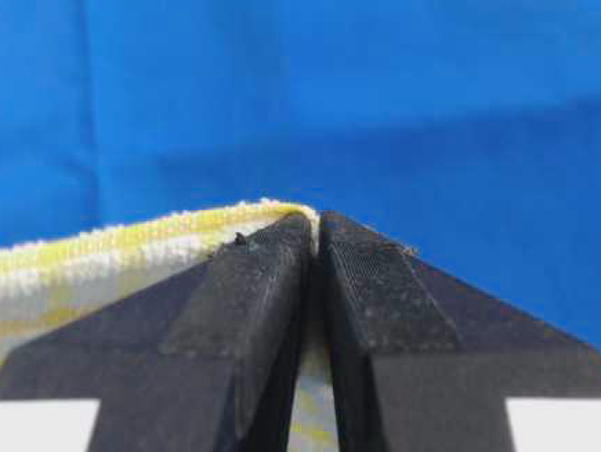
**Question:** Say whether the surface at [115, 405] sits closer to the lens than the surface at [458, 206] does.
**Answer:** Yes.

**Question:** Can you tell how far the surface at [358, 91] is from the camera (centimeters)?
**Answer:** The surface at [358, 91] sits about 35.3 cm away.

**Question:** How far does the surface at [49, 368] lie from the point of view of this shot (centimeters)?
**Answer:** I'd estimate 8.9 cm.

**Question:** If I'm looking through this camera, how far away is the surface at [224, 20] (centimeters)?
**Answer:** Maybe 36.8 cm.

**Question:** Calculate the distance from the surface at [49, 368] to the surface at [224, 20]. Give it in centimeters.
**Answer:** Estimated: 29.7 cm.

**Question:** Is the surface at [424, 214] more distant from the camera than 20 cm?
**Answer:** Yes.

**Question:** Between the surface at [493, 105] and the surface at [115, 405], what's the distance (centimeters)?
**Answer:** Around 28.8 cm.

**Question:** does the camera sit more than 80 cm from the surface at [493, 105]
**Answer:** No.

